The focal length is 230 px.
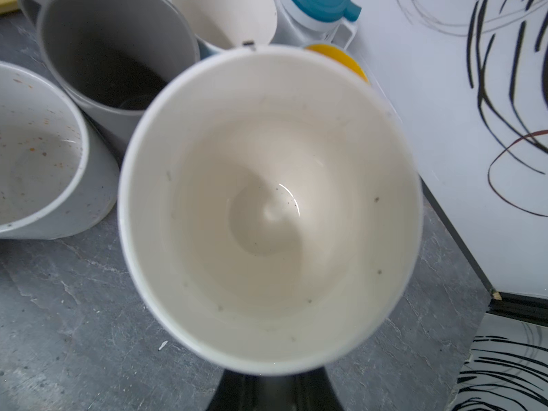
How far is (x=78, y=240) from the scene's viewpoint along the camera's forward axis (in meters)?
0.202

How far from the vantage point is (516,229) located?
343 mm

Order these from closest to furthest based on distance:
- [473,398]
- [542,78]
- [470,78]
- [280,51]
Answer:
1. [280,51]
2. [542,78]
3. [470,78]
4. [473,398]

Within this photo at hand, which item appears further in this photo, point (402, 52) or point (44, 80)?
point (402, 52)

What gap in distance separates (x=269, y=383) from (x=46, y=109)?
8.39 inches

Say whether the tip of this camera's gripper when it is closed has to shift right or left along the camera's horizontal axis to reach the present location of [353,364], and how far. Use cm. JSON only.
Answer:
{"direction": "right", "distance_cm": 9.8}

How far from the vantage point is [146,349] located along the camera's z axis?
0.685 ft

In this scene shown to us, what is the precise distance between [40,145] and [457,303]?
0.546 meters

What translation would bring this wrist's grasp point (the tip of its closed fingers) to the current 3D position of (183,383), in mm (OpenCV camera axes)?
(-83, 106, 120)

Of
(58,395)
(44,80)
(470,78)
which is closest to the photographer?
(44,80)

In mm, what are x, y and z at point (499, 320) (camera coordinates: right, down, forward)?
(409, 194, 420)

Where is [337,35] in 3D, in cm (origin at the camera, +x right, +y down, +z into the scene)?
(7.7, -19.4, 27.9)

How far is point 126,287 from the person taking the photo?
0.689 feet

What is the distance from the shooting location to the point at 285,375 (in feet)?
0.209

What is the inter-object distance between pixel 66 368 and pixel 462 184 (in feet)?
1.694

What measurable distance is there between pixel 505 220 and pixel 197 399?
46.2 centimetres

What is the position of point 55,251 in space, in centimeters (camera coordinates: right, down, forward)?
(-18.6, 3.7, 19.5)

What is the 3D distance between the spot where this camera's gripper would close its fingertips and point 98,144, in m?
0.152

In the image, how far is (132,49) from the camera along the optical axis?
0.173 metres

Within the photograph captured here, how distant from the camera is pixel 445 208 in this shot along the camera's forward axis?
0.399 meters

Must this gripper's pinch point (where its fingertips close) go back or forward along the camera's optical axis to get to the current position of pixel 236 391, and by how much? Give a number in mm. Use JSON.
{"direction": "back", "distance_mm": 34}

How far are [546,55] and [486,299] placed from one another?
33.7cm

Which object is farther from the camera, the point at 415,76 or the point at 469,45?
the point at 415,76

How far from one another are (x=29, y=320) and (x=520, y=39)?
1.699 feet

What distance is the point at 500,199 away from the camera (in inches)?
13.15

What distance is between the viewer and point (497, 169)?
0.317 metres

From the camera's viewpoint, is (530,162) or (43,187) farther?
(530,162)
